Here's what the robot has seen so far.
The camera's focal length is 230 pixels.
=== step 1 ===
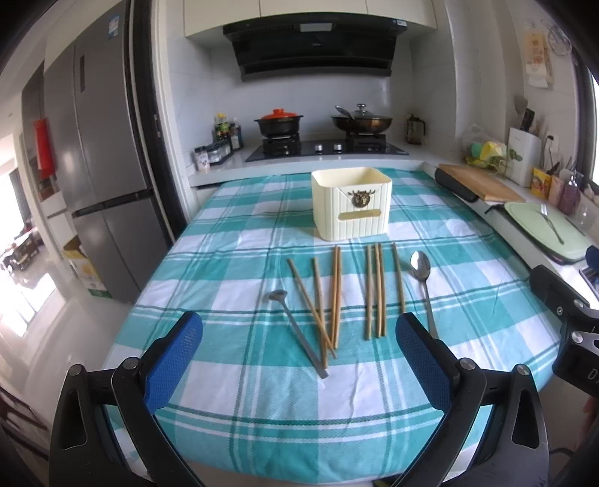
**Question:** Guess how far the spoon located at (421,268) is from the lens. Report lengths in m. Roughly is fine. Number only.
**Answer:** 0.37

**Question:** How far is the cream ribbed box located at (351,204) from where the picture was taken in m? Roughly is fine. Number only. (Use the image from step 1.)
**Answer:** 0.45

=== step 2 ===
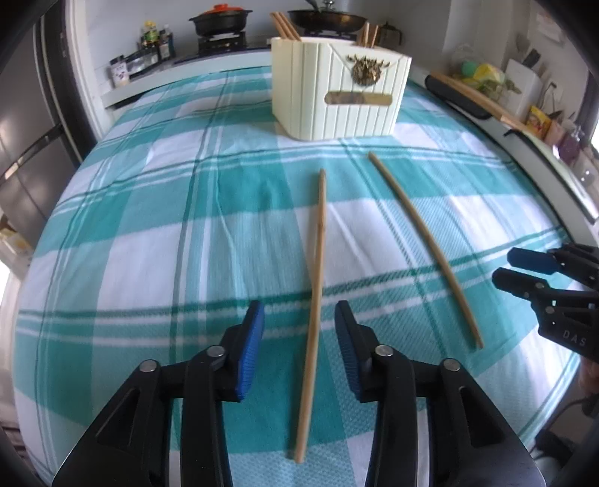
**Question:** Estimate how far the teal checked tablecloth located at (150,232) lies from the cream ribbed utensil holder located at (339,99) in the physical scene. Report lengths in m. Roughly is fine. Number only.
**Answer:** 0.24

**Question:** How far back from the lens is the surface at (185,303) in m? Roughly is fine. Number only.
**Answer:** 0.14

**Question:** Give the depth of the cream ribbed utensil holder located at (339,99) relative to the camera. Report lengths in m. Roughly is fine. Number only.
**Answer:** 0.22

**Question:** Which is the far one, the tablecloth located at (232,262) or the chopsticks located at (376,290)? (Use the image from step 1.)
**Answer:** tablecloth

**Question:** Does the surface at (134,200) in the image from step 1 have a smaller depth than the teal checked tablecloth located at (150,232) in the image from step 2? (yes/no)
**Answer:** No.

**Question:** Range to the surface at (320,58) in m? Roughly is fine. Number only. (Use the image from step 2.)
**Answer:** 0.17

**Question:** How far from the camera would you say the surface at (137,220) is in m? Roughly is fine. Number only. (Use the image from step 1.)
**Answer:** 0.95

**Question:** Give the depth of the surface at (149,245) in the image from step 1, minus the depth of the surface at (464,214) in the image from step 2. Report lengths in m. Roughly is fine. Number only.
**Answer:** 0.83

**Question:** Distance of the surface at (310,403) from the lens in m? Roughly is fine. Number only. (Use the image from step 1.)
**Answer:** 0.22

